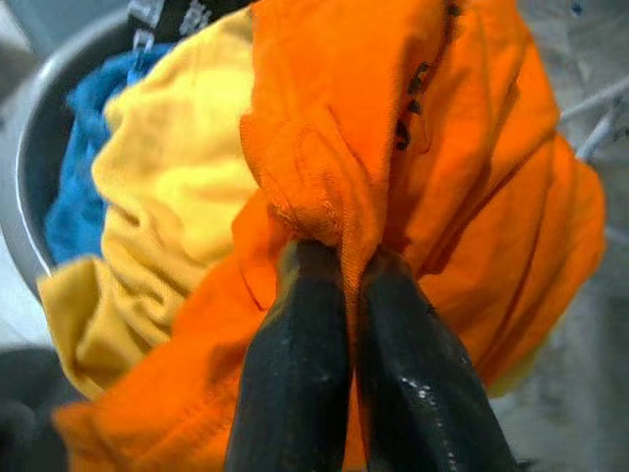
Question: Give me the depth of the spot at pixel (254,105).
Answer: 178 millimetres

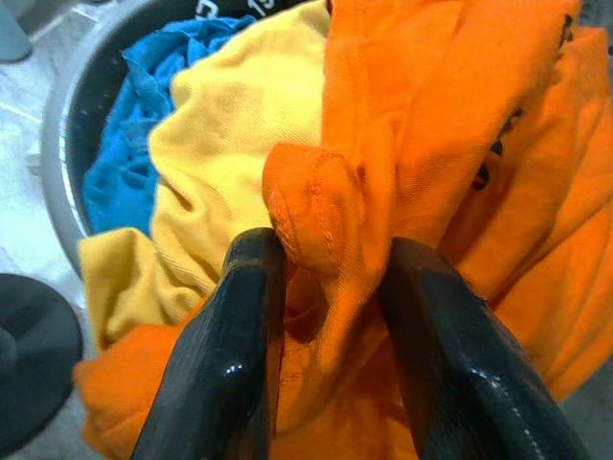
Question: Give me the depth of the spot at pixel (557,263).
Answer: 139 millimetres

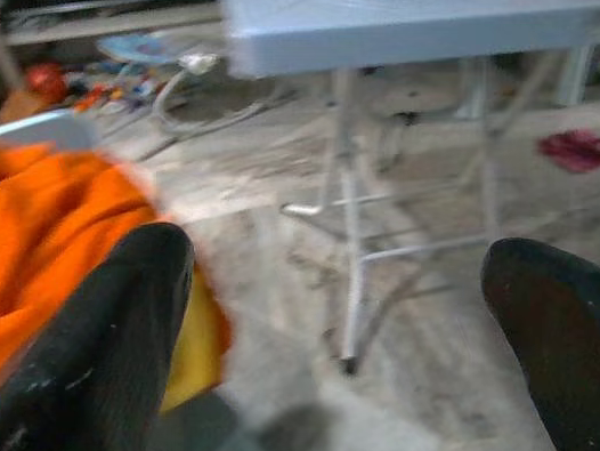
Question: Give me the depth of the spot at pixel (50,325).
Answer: 62 millimetres

